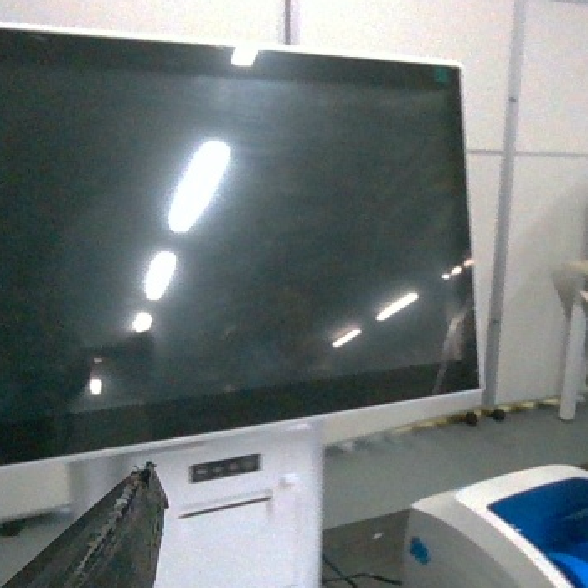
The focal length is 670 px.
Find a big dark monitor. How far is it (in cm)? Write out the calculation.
Location: (245, 225)
Endpoints: (140, 39), (192, 433)
Size in the image = √((192 - 140)² + (433 - 39)²) = 397 px
Physical size ≈ 21.5 cm
Distance from the camera = focal length × physical size / size in the image = 670 × 21.5 / 397 = 36.3 cm
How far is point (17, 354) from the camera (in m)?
0.326
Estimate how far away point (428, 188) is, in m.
0.443
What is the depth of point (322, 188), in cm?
40.9
